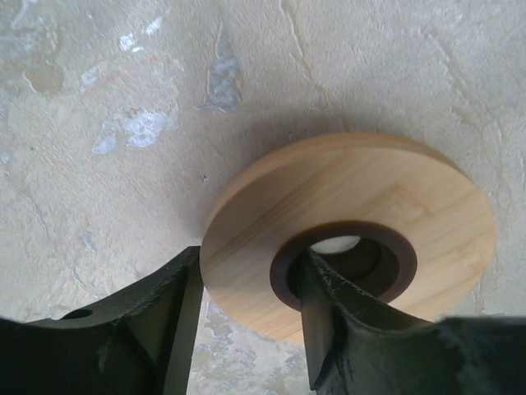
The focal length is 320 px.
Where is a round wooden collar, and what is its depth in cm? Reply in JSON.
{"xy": [386, 189], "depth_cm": 10.5}
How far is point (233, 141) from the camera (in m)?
0.127
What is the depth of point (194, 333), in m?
0.125
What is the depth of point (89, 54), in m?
0.107
